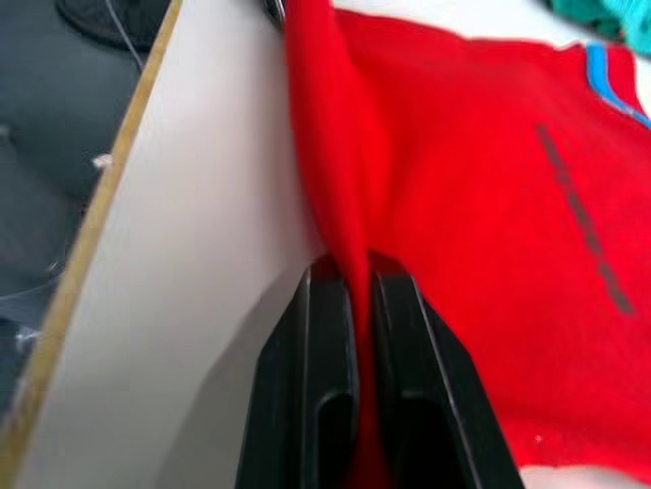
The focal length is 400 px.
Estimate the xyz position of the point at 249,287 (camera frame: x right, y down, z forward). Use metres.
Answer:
(-0.018, 0.011, 0.095)

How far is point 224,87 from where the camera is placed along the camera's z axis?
0.134 metres

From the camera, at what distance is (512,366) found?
0.095m

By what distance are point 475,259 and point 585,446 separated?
5.1 centimetres

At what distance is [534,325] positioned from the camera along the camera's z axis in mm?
102

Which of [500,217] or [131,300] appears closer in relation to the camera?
[131,300]

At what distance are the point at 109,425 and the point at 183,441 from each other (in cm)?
1.4

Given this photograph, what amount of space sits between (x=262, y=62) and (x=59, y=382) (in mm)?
123

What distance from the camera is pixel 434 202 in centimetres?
11.4

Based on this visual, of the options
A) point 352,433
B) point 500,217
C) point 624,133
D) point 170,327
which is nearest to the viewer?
point 352,433

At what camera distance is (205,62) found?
5.50 inches

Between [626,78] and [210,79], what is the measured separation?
249 millimetres

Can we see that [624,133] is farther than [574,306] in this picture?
Yes

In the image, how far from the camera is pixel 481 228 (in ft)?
0.373

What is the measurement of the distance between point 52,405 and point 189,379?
0.079 feet

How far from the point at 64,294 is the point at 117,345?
16mm

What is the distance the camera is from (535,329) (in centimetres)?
10.1

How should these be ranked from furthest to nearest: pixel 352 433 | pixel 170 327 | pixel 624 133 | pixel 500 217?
pixel 624 133
pixel 500 217
pixel 170 327
pixel 352 433

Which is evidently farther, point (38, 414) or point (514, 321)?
point (514, 321)

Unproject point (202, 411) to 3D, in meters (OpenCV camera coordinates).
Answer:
(-0.025, 0.034, 0.079)

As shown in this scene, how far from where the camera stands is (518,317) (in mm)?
102

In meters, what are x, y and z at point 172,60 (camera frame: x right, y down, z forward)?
(-0.053, -0.062, 0.136)

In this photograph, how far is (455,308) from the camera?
3.89 inches
